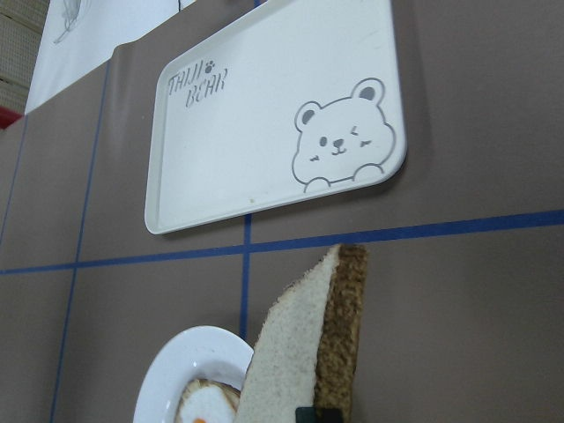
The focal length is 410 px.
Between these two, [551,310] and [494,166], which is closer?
[551,310]

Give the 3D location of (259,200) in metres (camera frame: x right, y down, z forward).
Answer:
(-0.025, -0.011, 0.448)

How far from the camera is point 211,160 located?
52.3 centimetres

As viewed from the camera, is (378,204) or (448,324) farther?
(378,204)

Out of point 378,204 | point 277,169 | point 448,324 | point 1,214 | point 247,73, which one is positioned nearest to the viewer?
point 448,324

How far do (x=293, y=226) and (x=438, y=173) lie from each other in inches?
5.84

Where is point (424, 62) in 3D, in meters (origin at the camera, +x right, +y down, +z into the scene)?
(0.125, -0.131, 0.359)

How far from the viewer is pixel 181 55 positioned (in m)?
0.614

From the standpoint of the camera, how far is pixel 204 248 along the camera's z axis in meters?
0.486

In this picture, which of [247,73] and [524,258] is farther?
[247,73]

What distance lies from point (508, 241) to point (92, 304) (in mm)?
579

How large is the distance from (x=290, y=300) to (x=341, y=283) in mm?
22

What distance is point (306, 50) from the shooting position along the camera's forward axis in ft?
1.512

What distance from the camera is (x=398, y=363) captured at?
1.016 ft

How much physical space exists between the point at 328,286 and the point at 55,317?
0.696 m

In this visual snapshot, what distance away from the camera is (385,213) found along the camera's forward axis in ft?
1.137

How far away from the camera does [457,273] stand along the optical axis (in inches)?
11.77

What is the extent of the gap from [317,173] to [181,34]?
40.1 centimetres

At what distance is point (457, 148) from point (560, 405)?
18.6 centimetres

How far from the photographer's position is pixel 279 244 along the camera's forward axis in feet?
1.356

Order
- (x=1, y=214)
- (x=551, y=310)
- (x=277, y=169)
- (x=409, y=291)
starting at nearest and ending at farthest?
(x=551, y=310) < (x=409, y=291) < (x=277, y=169) < (x=1, y=214)

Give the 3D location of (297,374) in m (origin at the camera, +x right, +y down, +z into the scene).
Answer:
(0.005, 0.055, 0.135)

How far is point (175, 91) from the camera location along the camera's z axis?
2.051 ft
